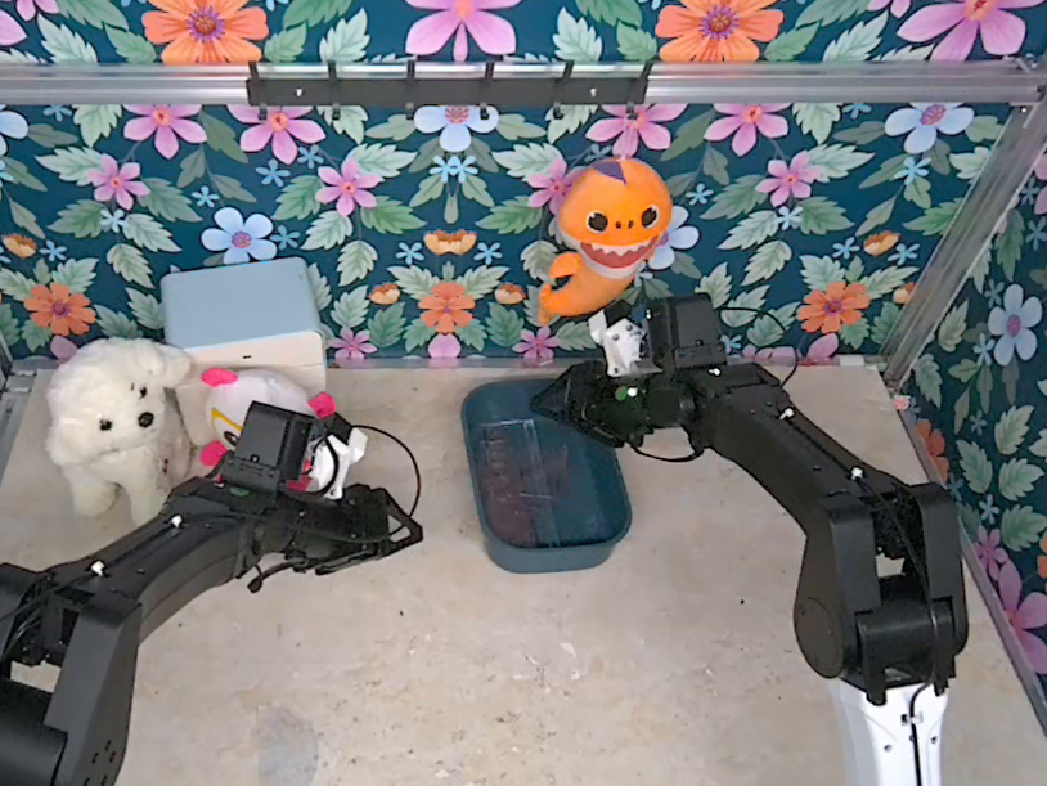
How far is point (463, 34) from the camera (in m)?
0.932
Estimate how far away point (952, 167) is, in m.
1.052
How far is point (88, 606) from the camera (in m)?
0.521
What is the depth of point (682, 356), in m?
0.867
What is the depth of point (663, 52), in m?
0.949
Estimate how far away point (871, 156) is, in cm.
103.9
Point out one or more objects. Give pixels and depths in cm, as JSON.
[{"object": "black hook rail", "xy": [489, 91], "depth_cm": 93.9}]
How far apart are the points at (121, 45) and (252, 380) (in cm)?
35.4
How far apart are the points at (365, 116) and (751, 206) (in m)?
0.461
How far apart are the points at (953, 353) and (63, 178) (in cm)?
107.4
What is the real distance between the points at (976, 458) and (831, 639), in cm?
62.1
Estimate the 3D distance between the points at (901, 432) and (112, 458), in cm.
95.1
